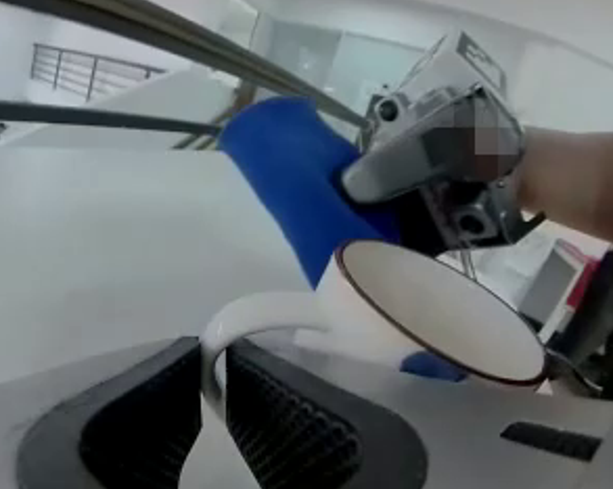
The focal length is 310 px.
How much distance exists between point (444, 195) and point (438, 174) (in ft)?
0.18

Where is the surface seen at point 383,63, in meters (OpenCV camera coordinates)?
(1.315, -2.666, 4.464)

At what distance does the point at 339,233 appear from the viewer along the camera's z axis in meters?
0.16

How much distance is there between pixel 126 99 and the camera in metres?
1.98

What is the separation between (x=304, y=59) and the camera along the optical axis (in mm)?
4731

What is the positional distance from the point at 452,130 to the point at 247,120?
11.5 cm

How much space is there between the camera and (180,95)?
244.1cm

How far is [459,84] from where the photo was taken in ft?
0.68

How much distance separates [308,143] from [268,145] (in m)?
0.02

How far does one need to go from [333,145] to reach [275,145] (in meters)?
0.03

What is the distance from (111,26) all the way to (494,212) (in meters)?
0.63

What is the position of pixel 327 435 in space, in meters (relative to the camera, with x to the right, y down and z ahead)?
(0.007, 0.045, 0.073)

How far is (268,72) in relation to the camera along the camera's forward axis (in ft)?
3.09

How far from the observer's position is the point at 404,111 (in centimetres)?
23.2

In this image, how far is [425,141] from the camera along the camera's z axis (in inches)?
6.61

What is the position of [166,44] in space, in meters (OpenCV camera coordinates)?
(-0.283, -0.433, 0.545)

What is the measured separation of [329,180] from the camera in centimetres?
16.1
